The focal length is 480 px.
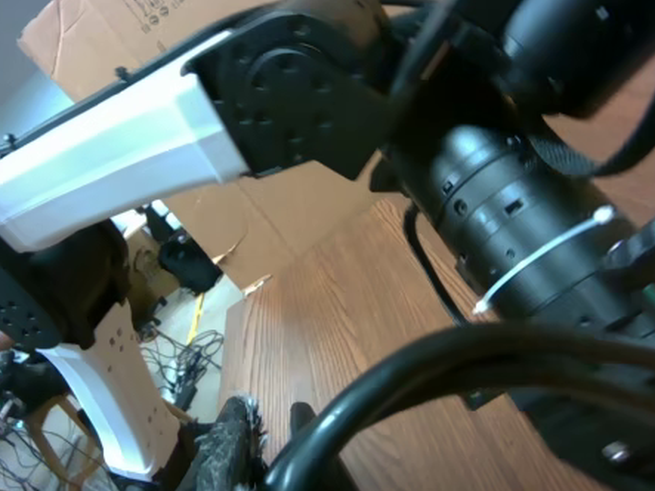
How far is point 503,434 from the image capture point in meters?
0.453

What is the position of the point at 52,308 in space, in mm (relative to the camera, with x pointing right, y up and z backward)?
(-180, -41, -297)

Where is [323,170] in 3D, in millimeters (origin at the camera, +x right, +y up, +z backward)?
(-12, 152, -988)

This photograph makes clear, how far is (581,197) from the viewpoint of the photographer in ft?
0.564

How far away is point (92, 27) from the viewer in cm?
81.0

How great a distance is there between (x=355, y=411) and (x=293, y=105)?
13.1 cm

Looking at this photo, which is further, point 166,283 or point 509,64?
point 166,283

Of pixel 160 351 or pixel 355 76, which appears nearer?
pixel 355 76

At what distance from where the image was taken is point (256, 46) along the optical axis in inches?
6.65

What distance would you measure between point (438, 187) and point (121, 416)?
0.338 meters

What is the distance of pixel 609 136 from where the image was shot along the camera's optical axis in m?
0.715

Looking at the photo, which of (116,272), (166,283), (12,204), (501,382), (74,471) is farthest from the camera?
(166,283)

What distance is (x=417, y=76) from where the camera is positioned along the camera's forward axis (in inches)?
6.90

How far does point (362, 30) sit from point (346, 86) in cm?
2.3

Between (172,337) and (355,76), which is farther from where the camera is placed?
(172,337)

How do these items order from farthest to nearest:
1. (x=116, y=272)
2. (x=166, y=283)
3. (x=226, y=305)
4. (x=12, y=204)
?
(x=166, y=283) → (x=226, y=305) → (x=116, y=272) → (x=12, y=204)

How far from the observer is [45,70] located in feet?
2.718

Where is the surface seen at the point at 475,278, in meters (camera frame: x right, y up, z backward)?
(0.056, -0.013, -0.191)

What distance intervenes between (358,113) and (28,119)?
14.185 ft

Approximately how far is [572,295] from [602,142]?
2.167 feet

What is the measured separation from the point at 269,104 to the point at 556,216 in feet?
0.353

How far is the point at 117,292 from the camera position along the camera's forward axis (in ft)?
1.198

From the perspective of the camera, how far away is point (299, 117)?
18.0 centimetres
